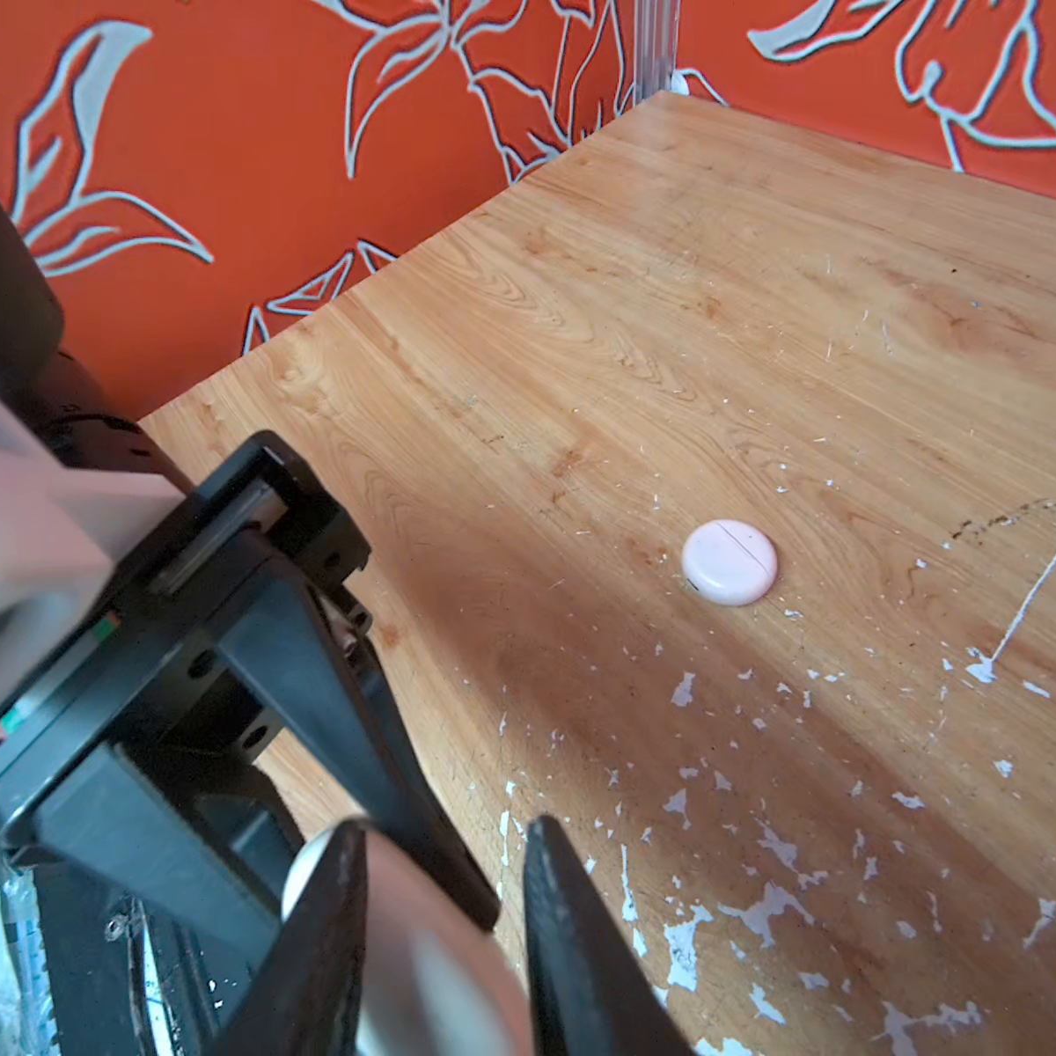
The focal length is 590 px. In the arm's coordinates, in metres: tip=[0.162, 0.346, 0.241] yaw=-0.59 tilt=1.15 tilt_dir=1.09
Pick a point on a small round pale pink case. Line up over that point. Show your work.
Small round pale pink case: at (727, 563)
Spot straight below the gripper: (466, 864)
Error right in the picture ≈ 0.109 m
Error up in the picture ≈ 0.172 m
Picture right, in the arm's axes = (cos(yaw), sin(yaw)) = (cos(-0.59), sin(-0.59)) = (0.831, -0.556)
Picture up, in the arm's axes = (-sin(yaw), cos(yaw)) = (0.556, 0.831)
Move = error right × picture right + error up × picture up = 0.109 × (0.831, -0.556) + 0.172 × (0.556, 0.831) = (0.186, 0.082) m
Target = tip + move = (0.162, 0.346) + (0.186, 0.082) = (0.348, 0.428) m
Length of the move = √(0.186² + 0.082²) = 0.203 m
Lined up before moving (within 0.02 m)? 0.203 ≥ 0.02, so no
